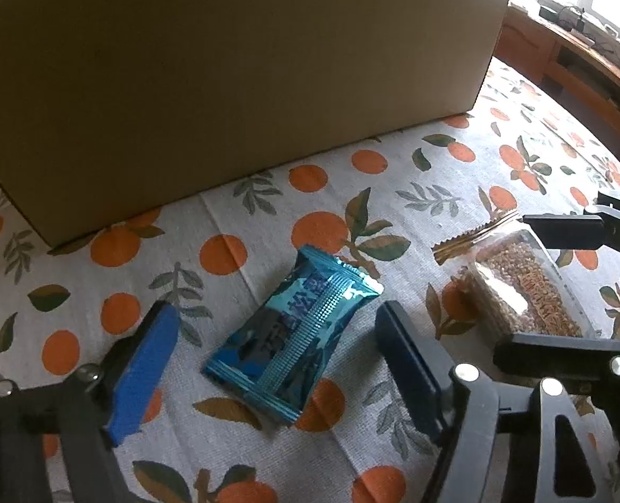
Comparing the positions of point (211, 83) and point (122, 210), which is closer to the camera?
point (211, 83)

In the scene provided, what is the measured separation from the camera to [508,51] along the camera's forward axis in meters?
0.964

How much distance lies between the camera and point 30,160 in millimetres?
86

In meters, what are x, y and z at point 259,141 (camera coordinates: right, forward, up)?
(-0.023, 0.145, 0.052)

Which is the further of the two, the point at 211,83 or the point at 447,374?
the point at 211,83

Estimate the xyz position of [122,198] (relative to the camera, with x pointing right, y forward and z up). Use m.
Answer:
(-0.085, 0.129, 0.023)

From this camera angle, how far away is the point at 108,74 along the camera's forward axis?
81mm

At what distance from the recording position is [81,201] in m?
0.116

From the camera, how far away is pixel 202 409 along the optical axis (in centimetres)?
10.1

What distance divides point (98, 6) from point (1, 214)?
0.162m

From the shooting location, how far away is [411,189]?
0.550 feet

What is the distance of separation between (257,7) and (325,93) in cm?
5.8

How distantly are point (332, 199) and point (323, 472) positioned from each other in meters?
0.122

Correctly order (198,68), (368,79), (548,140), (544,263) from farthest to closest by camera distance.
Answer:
(548,140) → (368,79) → (544,263) → (198,68)

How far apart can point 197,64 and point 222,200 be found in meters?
0.070

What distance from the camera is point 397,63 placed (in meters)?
0.145

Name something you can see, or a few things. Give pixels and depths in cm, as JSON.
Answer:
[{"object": "cloth", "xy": [17, 295], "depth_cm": 11.0}]

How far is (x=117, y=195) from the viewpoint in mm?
126
